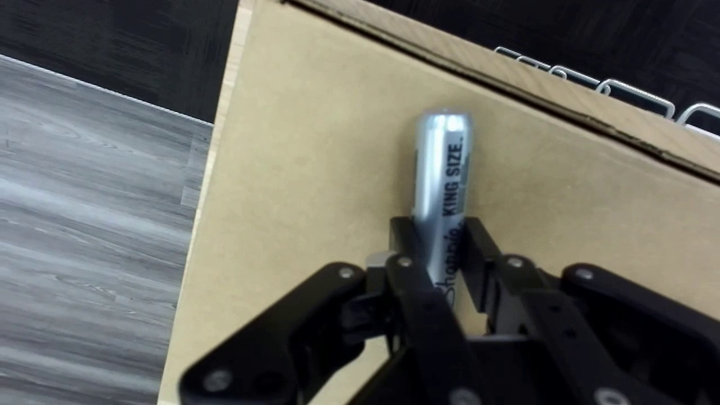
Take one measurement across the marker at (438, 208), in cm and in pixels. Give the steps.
Actual size ≈ 1.9 cm
Opposite edges: (413, 207), (464, 210)
Apparent size = √((464 − 413)² + (210 − 207)²) = 51 px
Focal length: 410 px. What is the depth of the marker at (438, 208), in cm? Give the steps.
Distance from the camera = focal length × actual size / apparent size = 410 × 1.9 / 51 = 15.3 cm
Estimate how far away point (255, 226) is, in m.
0.180
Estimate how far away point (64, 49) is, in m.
1.004
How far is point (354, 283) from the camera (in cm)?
11.5
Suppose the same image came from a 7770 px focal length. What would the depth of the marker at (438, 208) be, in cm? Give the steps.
Distance from the camera = focal length × actual size / apparent size = 7770 × 1.9 / 51 = 289.5 cm
